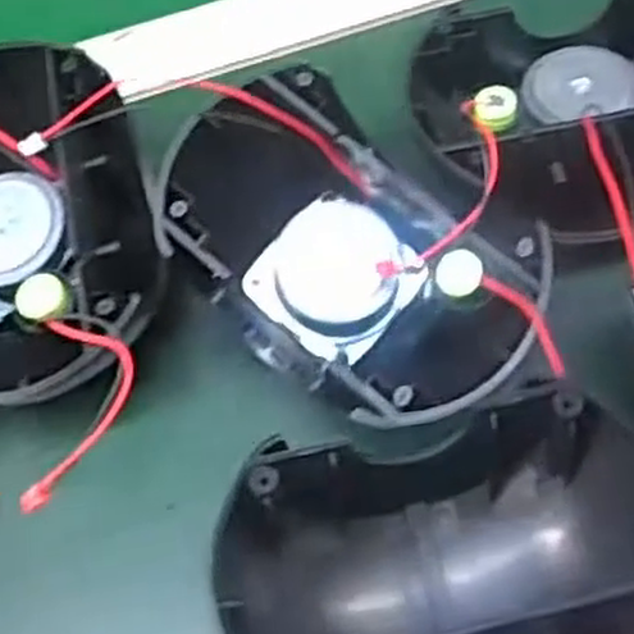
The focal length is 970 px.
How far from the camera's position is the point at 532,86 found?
371 mm

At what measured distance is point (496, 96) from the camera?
34.1 centimetres

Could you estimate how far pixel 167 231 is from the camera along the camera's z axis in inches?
12.78

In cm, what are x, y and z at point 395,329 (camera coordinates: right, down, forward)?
(2.8, 0.3, 35.5)

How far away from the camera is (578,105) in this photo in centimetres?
36.0

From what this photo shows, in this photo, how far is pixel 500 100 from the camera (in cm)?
34.1

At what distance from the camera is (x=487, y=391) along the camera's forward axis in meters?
0.31

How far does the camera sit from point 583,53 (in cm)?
37.0

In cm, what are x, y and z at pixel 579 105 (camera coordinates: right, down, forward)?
(9.9, -8.0, 36.0)

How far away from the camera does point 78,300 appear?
0.32m

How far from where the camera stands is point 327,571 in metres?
0.33
